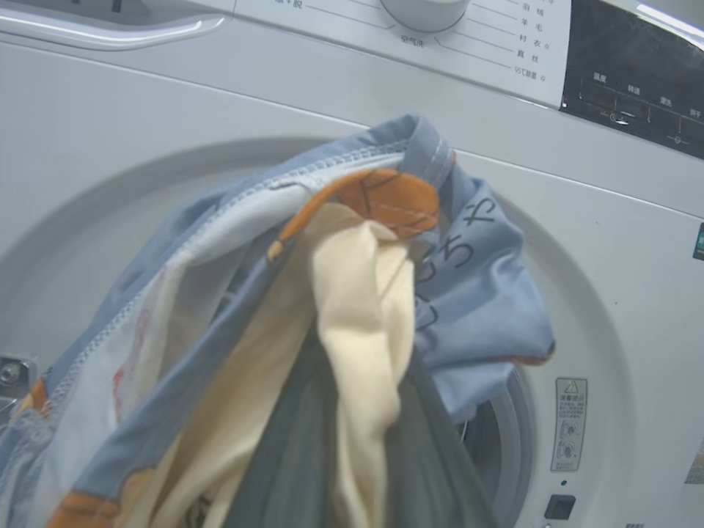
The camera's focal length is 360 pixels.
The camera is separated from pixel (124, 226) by 20.9cm.
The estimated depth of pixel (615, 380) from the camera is 25.6cm.
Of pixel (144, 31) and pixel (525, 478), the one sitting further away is pixel (525, 478).
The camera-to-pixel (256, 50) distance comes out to 19.2cm.
